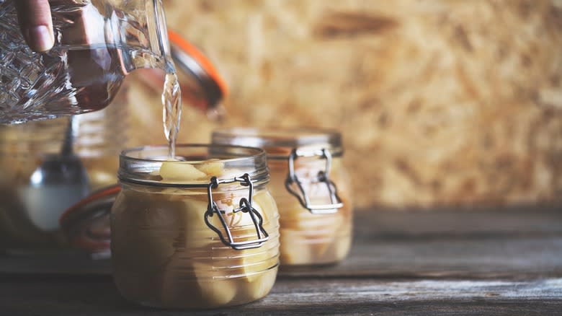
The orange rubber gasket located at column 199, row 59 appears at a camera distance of 0.76m.
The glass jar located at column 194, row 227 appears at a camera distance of 0.60m.
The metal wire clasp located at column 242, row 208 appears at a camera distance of 0.61m.
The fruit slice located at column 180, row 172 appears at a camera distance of 0.60m.
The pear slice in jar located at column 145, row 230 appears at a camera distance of 0.60m.
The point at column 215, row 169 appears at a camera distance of 0.61m.
